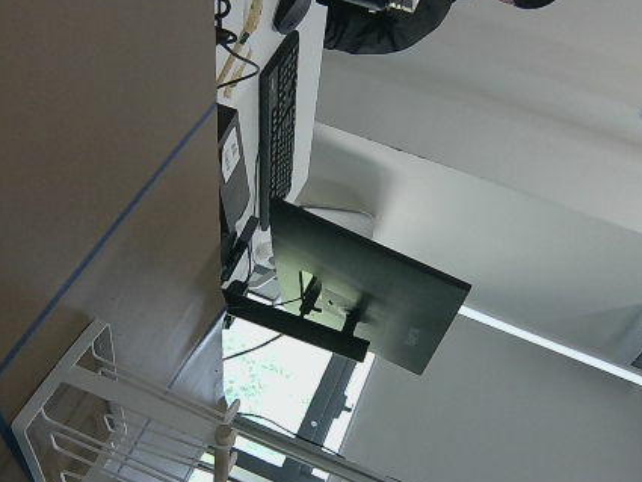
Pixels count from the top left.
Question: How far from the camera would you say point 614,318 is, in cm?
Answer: roughly 258.4 centimetres

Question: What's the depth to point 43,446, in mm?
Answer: roughly 663 millimetres

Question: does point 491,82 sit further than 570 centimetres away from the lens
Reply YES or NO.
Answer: NO

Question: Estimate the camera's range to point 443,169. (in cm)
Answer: roughly 239.2 centimetres

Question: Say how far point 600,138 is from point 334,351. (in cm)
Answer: roughly 167.0 centimetres

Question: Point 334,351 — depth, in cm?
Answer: roughly 121.3 centimetres

